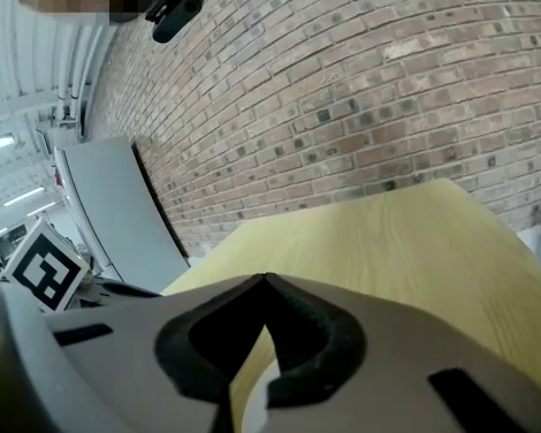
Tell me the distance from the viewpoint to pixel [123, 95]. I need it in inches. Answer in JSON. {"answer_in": 37.0}
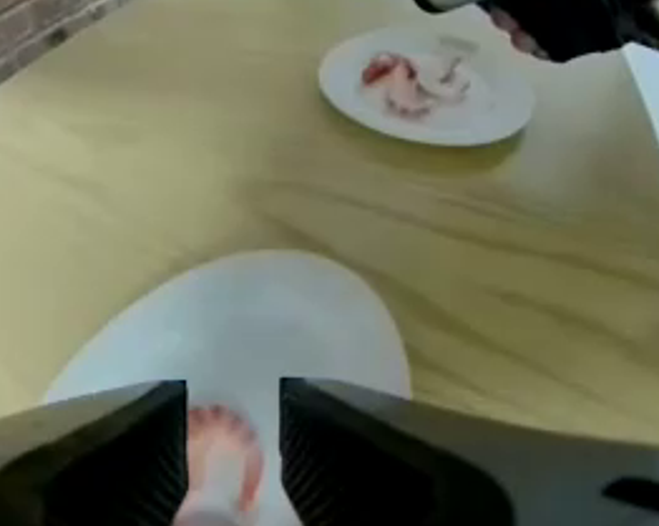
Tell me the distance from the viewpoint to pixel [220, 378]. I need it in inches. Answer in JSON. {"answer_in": 6.0}
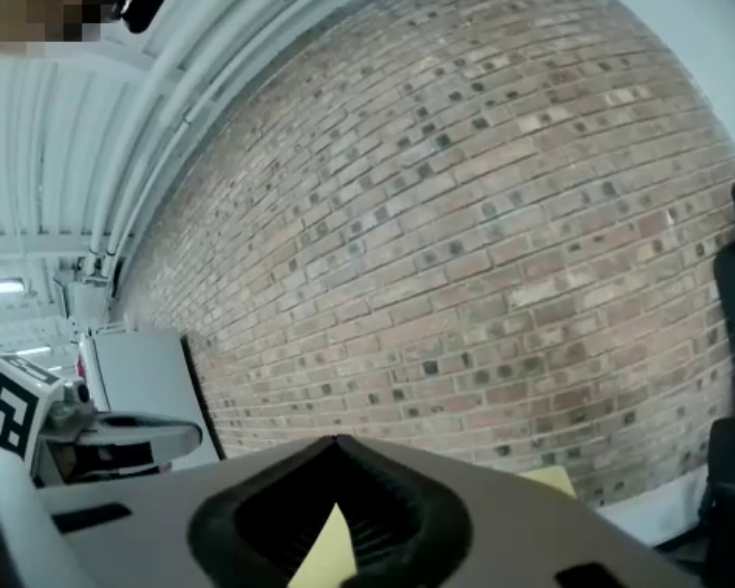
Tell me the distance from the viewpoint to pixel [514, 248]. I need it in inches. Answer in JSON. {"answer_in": 22.3}
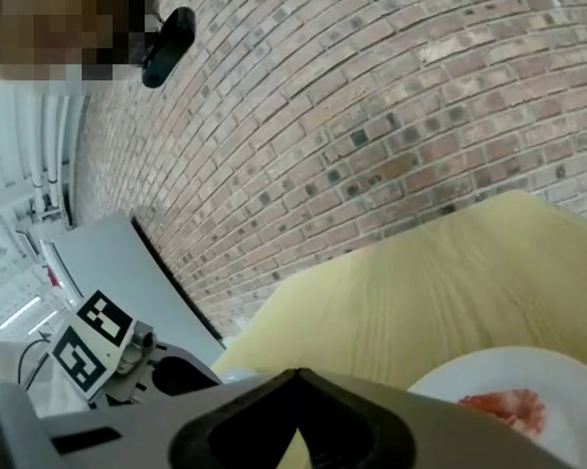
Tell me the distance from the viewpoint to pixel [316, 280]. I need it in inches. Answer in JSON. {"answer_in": 17.3}
